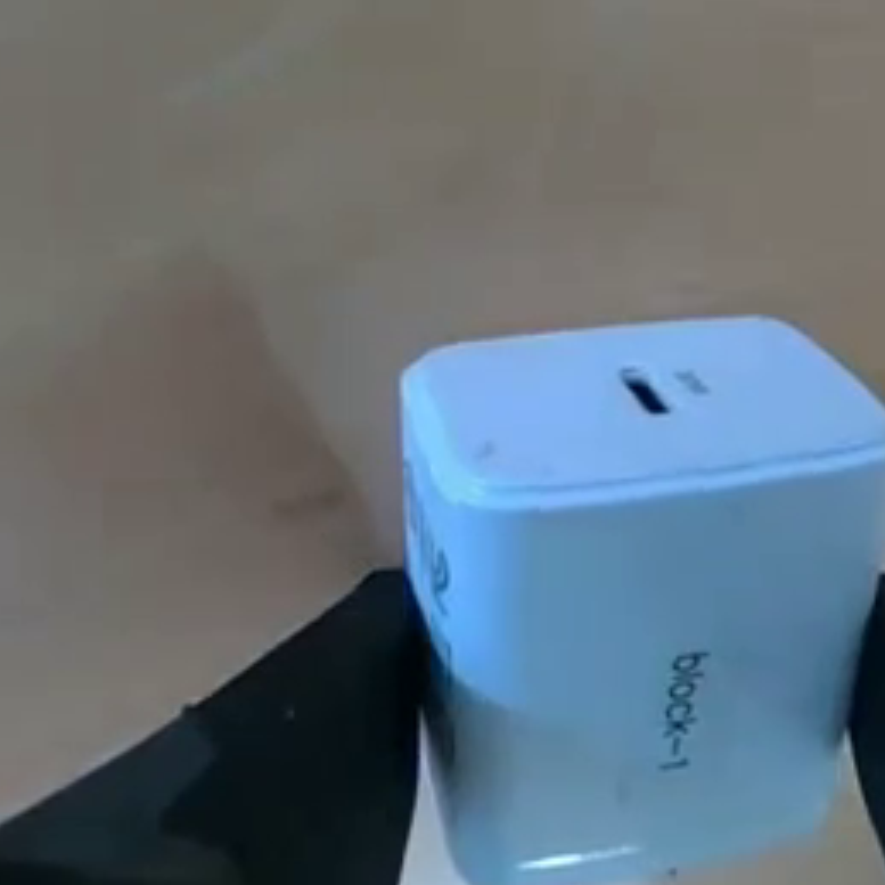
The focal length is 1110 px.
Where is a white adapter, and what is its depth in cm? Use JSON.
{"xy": [650, 466], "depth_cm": 8.3}
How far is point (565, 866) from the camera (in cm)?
9.6
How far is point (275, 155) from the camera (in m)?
0.092
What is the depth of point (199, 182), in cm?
9.1
